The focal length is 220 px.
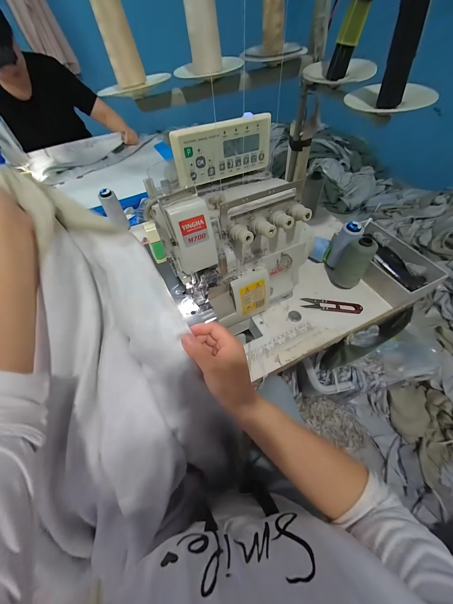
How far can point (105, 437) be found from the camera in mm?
322

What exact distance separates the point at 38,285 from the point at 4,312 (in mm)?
56

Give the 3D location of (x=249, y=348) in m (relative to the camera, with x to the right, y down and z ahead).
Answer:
(0.044, 0.087, 0.414)

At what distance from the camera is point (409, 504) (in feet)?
2.85

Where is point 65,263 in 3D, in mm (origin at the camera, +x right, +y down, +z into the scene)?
(-251, -60, 348)

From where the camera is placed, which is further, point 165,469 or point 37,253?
point 165,469

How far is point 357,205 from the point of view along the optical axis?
1833 mm

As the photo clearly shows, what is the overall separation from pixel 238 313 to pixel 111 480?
1.041 ft

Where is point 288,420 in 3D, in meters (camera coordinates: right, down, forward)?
(0.081, 0.156, 0.294)

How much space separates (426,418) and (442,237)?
0.89m

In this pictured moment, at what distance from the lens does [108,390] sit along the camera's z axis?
1.118ft

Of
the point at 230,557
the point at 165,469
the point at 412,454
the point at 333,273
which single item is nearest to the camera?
the point at 230,557

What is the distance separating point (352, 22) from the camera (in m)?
0.36

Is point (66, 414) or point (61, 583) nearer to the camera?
point (66, 414)

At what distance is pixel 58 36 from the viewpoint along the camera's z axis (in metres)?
1.64

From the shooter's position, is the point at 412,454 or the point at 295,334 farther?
the point at 412,454

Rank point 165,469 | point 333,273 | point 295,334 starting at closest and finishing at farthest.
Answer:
point 165,469, point 295,334, point 333,273

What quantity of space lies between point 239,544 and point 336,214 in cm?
199.0

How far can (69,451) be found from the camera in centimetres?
30.2

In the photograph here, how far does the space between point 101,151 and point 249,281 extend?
1046 millimetres

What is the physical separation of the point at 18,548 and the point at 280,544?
24.3cm

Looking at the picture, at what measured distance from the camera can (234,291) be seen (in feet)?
1.23

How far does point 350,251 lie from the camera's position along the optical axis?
0.44m
